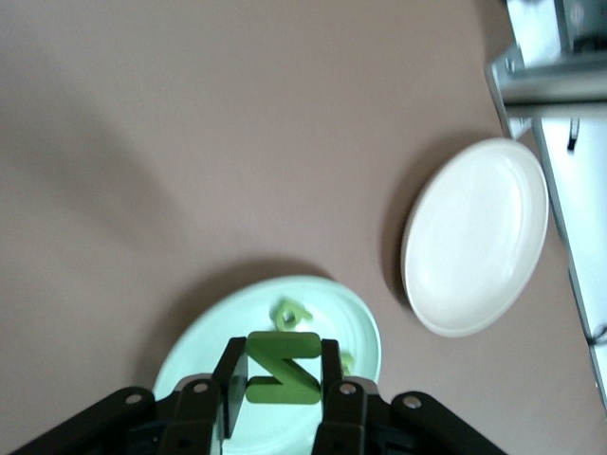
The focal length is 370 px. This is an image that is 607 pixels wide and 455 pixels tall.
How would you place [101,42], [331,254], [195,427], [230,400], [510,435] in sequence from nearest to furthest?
[195,427] → [230,400] → [101,42] → [331,254] → [510,435]

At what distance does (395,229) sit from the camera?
1.128 ft

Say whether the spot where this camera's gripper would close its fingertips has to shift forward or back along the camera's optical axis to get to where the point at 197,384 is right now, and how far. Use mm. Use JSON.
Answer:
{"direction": "back", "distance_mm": 45}

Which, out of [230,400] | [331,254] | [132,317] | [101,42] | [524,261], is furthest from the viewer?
[524,261]

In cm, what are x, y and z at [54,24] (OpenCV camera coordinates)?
(-13.6, -11.2, 19.8)

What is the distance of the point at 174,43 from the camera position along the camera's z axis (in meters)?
0.225

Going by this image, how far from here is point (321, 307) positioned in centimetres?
31.8

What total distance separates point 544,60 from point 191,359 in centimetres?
44.1

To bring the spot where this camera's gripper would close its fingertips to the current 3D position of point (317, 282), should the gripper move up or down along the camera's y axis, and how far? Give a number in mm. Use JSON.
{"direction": "up", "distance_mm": 22}

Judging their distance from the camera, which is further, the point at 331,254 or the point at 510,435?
the point at 510,435

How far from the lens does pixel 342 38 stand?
0.894ft

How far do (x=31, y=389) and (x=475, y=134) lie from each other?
1.365 feet

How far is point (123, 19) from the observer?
210 millimetres

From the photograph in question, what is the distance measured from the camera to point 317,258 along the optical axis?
31.3cm

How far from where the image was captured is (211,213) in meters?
0.263

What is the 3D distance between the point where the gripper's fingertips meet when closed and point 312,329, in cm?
16.1

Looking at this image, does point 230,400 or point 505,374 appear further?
point 505,374

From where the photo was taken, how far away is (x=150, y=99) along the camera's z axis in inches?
8.93

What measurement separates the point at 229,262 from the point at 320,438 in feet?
0.662

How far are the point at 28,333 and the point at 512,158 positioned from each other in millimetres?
424

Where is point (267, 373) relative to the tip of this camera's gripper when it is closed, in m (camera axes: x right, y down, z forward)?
(-0.015, 0.029, 0.072)

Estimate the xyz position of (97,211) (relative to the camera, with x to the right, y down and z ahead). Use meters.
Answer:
(-0.132, -0.012, 0.230)

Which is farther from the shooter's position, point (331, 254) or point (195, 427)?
point (331, 254)

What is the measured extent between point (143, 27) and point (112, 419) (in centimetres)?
21.2

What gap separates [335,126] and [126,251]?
17.7 centimetres

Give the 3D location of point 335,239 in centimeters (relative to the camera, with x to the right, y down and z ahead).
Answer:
(2.5, 0.7, 31.6)

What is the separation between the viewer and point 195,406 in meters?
0.108
